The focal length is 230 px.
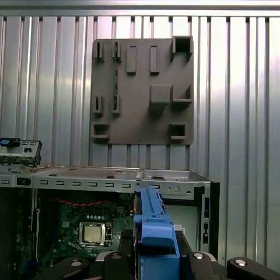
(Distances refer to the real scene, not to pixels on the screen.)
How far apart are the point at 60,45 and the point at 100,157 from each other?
0.253 m

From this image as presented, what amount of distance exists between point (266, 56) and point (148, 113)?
0.270 m

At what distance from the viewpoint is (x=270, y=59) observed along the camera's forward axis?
1.558 ft

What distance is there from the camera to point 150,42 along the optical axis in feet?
1.539

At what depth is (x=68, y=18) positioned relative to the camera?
19.27 inches

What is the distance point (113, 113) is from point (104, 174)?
6.53 inches

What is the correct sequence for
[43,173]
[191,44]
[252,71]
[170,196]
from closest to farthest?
[170,196], [43,173], [191,44], [252,71]

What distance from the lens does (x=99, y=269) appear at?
0.101 meters

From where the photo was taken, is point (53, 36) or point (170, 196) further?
point (53, 36)

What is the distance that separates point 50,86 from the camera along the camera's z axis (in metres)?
0.485

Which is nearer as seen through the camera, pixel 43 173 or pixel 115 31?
pixel 43 173

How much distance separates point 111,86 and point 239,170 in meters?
0.312

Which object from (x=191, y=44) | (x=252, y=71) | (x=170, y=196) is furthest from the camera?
(x=252, y=71)

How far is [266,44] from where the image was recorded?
18.75 inches

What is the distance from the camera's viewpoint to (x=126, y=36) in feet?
1.588

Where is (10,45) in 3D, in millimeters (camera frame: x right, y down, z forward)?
(-279, -204, 491)

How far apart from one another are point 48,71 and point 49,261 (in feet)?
1.275

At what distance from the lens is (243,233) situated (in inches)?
18.21

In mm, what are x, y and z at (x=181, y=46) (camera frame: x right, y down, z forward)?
(83, -184, 459)

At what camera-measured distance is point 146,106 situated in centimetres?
46.9

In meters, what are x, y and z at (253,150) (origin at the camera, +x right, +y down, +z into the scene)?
(0.232, 0.022, 0.468)

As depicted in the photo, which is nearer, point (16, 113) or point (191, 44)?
point (191, 44)

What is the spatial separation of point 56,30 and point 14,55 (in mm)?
104
